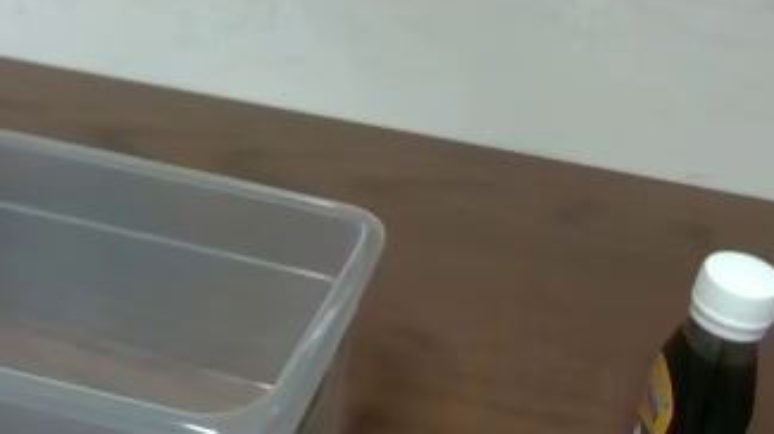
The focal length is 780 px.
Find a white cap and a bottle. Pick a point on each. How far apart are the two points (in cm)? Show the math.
White cap: pixel (739, 287), depth: about 27.0 cm
Bottle: pixel (698, 399), depth: about 28.7 cm
Offset in the image plane: about 4.3 cm
Depth offset = 28.7 - 27.0 = 1.7 cm
Distance = sqrt(offset in the image plane^2 + depth offset^2) = sqrt(4.3^2 + 1.7^2) = 4.6 cm
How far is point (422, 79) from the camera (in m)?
0.591
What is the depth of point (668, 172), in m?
0.599
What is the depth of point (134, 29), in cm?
60.6
